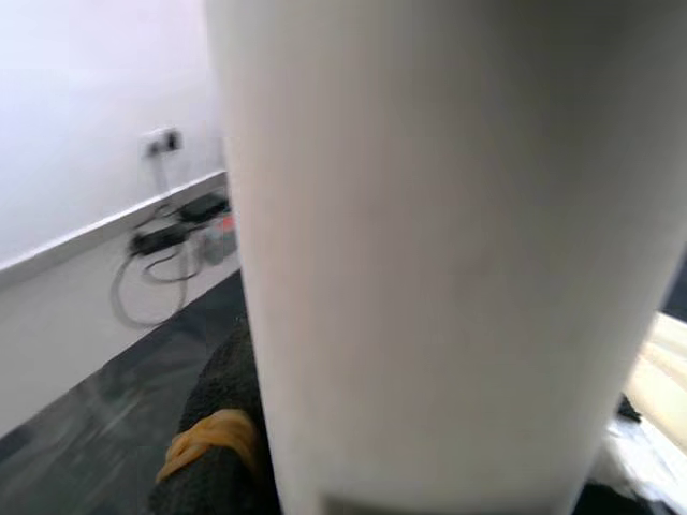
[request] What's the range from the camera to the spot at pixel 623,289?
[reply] Estimated at 0.049 meters.
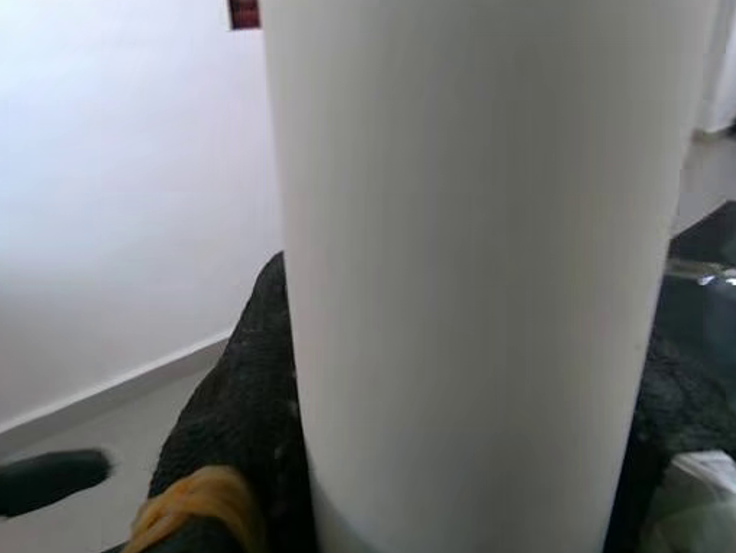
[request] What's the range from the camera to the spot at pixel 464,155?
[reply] Estimated at 0.054 meters.
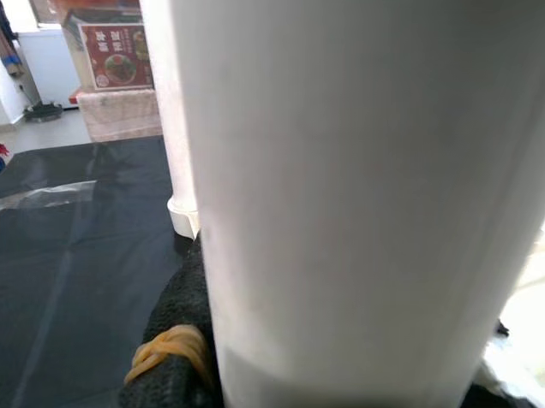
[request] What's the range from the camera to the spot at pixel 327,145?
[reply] Estimated at 0.053 meters.
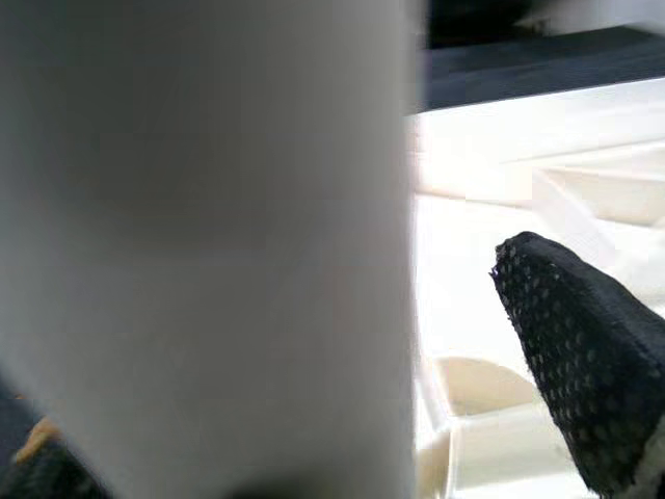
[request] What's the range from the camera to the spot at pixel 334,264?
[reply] Estimated at 0.045 meters.
